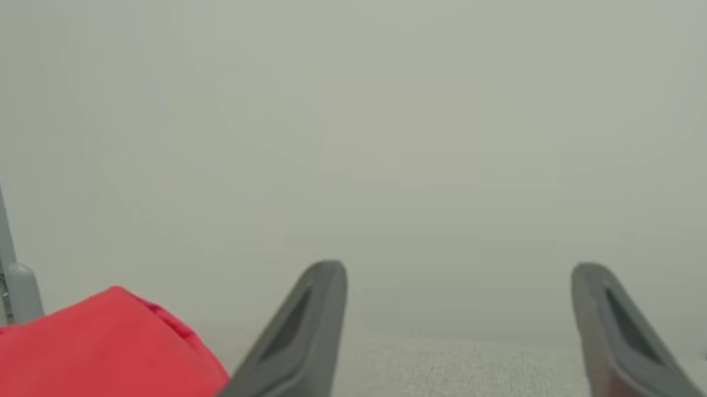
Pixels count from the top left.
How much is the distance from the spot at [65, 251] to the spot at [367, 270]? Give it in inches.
16.8 inches.
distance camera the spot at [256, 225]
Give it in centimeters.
79.9 centimeters.
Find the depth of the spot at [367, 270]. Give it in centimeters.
77.1 centimeters.
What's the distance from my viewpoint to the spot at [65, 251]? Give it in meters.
0.903 meters.
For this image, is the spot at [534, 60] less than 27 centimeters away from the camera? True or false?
False.
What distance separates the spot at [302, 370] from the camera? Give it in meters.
0.083 meters.
